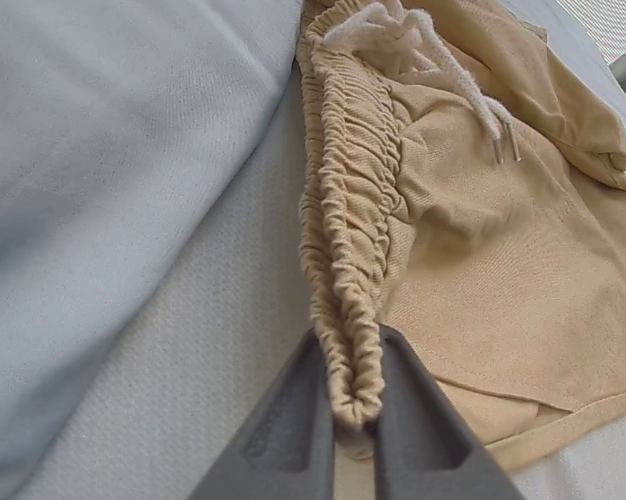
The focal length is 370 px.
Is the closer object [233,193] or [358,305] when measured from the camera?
[358,305]

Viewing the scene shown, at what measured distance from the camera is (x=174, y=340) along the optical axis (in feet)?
0.34

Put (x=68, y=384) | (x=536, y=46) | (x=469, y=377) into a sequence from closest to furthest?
(x=68, y=384) → (x=469, y=377) → (x=536, y=46)

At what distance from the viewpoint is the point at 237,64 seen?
117 mm

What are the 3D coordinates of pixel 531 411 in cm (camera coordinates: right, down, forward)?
(9.6, 8.0, 15.5)

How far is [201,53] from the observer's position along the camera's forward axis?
10.4 centimetres

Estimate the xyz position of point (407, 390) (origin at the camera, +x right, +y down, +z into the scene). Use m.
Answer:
(0.018, 0.028, 0.073)

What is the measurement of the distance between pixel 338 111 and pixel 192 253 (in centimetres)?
6.1

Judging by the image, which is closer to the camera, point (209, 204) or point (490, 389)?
point (209, 204)

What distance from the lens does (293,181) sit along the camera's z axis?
139 millimetres

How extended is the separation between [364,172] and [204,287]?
0.06 m

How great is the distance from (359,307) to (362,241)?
0.059ft

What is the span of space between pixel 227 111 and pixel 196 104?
0.52 inches

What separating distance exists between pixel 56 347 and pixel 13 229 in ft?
0.09

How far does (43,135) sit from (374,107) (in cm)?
9.2

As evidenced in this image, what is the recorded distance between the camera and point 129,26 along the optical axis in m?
0.08

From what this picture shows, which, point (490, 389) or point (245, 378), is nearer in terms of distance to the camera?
point (245, 378)

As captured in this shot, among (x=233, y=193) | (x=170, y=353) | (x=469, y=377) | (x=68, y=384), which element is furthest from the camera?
(x=469, y=377)

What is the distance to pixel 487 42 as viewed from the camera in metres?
0.19

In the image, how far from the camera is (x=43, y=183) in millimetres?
72

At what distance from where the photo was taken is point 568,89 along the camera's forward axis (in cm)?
23.2

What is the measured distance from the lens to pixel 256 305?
118 mm

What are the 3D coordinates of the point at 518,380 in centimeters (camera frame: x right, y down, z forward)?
(9.0, 6.4, 15.8)
